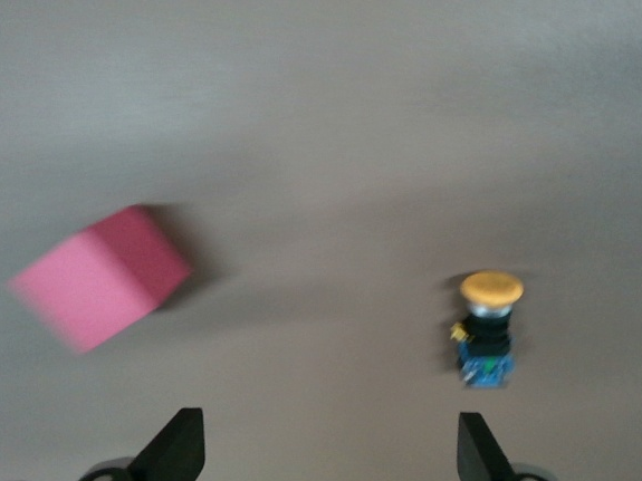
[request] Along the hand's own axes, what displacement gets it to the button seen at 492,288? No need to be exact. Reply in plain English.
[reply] 10 cm to the right, 4 cm up and 13 cm forward in the gripper frame.
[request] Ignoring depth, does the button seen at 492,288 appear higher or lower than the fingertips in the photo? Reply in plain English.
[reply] In the photo, the button seen at 492,288 appears higher than the fingertips.
